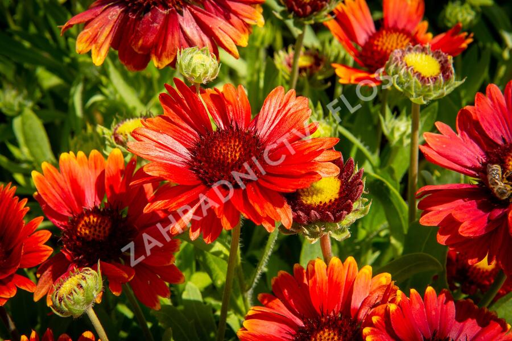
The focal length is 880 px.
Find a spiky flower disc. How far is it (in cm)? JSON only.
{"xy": [329, 204], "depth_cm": 30.2}
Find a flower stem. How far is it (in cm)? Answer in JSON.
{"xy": [414, 161], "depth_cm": 35.7}
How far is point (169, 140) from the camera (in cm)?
31.3
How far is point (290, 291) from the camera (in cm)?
31.4
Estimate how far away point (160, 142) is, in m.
0.31
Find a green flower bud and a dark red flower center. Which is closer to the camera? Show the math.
Green flower bud: pixel (422, 73), depth ~ 34.5 cm
Dark red flower center: pixel (227, 157), depth ~ 31.3 cm
Comparison: 31.3 < 34.5
Closer to the camera: dark red flower center
